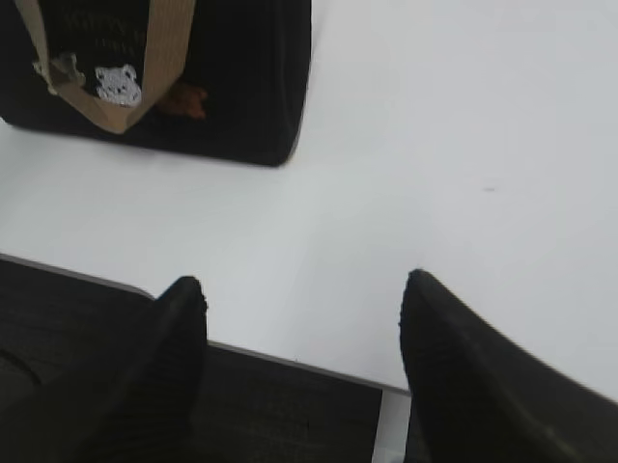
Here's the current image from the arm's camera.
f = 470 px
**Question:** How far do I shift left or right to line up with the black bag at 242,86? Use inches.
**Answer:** left: 1.6

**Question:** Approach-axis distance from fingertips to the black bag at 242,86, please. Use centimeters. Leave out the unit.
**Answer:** 24.5

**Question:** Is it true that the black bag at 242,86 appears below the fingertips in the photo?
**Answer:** no

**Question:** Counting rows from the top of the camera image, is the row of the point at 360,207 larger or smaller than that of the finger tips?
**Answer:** smaller

